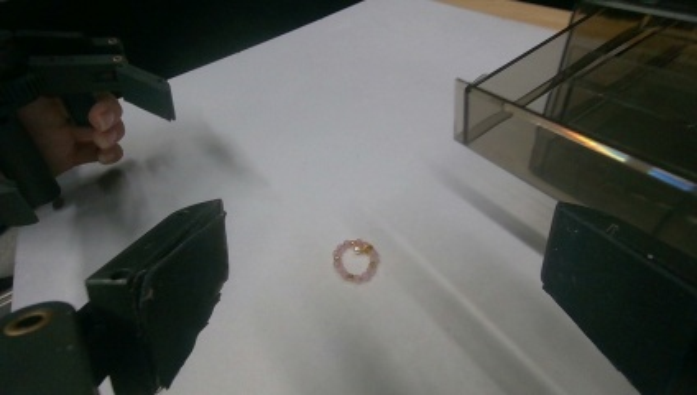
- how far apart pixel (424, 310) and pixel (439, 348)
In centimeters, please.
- Approximately 1.9 cm.
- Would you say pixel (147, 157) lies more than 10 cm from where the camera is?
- Yes.
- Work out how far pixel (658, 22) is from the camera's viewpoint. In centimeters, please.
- The depth is 14.1 cm.
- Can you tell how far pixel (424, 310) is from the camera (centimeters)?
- Approximately 17.7 cm.
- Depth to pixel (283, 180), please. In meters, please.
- Its depth is about 0.261 m.
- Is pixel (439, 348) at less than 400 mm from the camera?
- Yes.
